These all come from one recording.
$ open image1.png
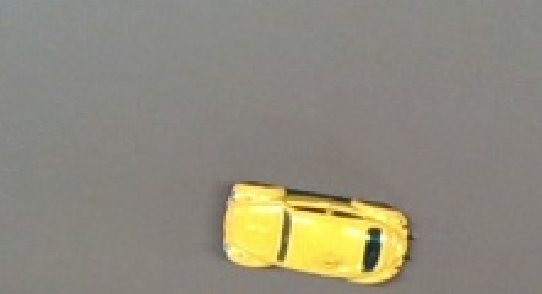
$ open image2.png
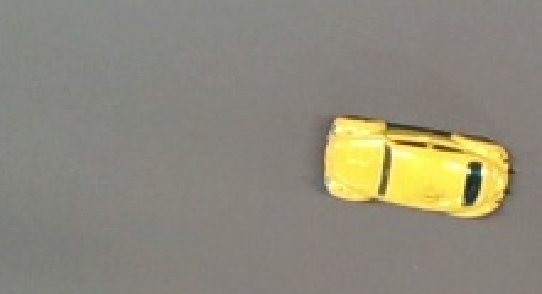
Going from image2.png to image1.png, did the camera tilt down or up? up
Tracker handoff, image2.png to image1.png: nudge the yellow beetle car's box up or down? down
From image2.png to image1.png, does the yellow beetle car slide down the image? yes
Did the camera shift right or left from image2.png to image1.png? right
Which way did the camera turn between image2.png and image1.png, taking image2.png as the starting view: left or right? right
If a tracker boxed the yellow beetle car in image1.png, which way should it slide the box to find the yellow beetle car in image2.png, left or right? right
